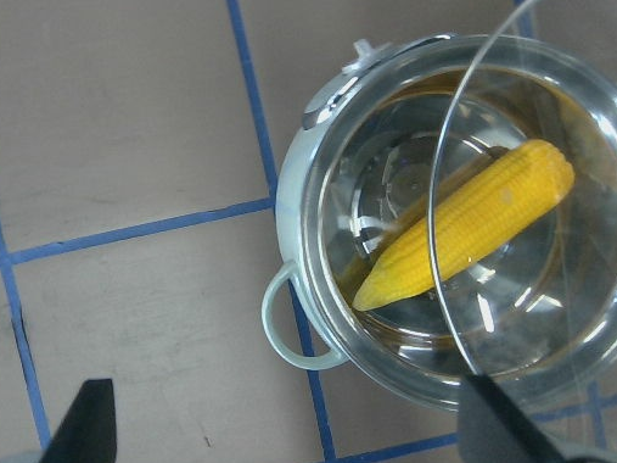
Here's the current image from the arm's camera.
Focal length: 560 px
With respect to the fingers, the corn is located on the right.
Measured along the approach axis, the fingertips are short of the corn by 23.4 cm.
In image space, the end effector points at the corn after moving up.
